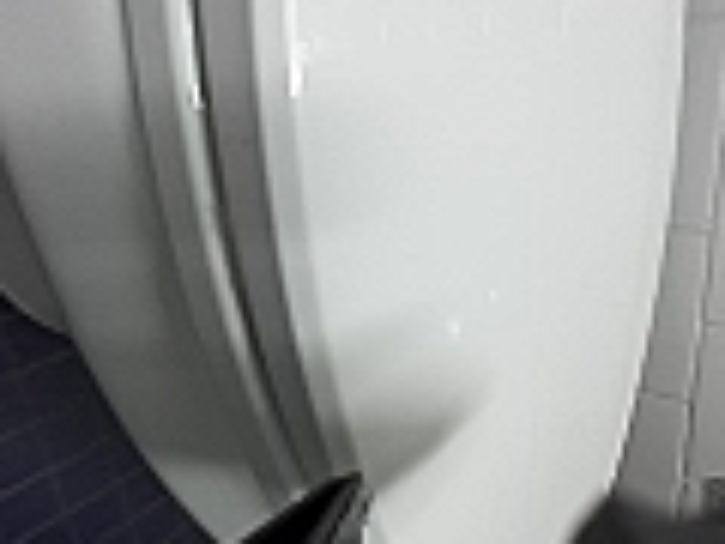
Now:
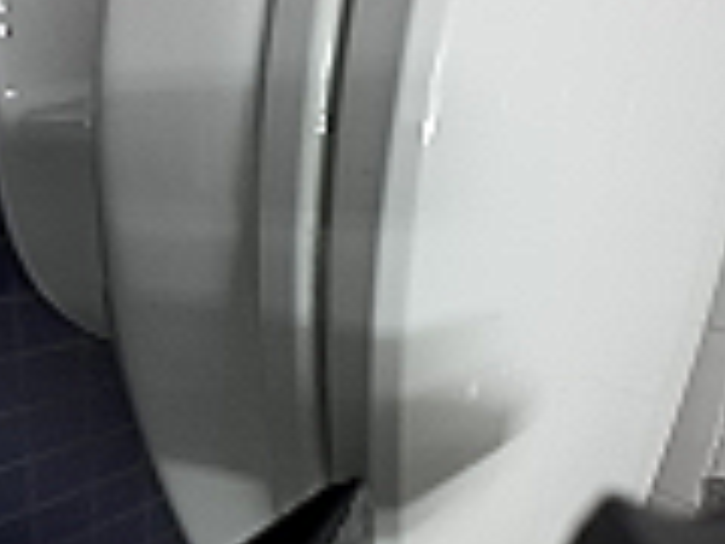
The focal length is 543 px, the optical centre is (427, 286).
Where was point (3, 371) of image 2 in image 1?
[3, 392]
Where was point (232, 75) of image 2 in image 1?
[108, 70]
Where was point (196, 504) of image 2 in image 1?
[185, 480]
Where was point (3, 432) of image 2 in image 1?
[18, 449]
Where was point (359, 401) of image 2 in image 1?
[296, 361]
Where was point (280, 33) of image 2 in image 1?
[141, 19]
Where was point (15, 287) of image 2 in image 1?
out of view
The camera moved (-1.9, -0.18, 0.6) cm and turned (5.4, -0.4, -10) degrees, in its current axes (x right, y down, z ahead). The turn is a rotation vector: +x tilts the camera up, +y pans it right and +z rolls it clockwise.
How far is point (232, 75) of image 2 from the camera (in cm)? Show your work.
In image 1: (108, 70)
Lens distortion: small
With the camera's turn undone = (108, 70) rotated by (-5.4, 0.4, 10) degrees = (161, 79)
Shift in x = 161 - 232 = -71 px
Pixels from centre = 161 - 427 = -266 px
Depth = (focal length * move right - pixels from centre * move ahead) / shift = (543 * (-1.9) - (-266) * 0.6) / (-71) = (-1031.7 - (-159.6)) / (-71) = -872.1 / (-71) = 12.3 cm
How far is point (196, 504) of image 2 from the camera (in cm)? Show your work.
In image 1: (185, 480)
Lens distortion: small
With the camera's turn undone = (185, 480) rotated by (-5.4, 0.4, 10) degrees = (146, 492)
Shift in x = 146 - 196 = -50 px
Pixels from centre = 146 - 427 = -281 px
Depth = (focal length * move right - pixels from centre * move ahead) / shift = (543 * (-1.9) - (-281) * 0.6) / (-50) = (-1031.7 - (-168.6)) / (-50) = -863.1 / (-50) = 17.3 cm
